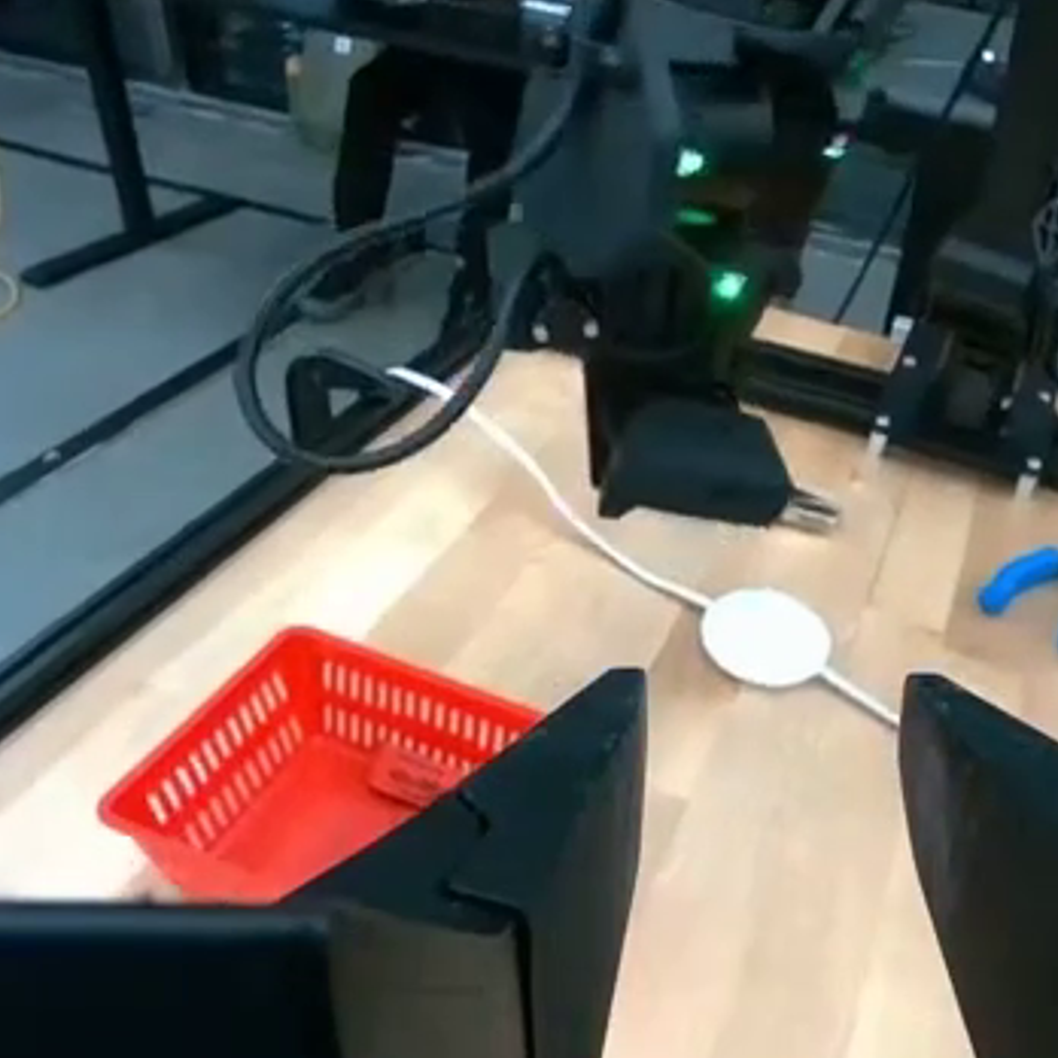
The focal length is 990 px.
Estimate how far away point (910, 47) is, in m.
1.168
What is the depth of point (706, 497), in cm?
35.7
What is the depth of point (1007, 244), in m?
0.601
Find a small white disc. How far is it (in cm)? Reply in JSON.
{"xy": [767, 636], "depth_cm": 54.1}
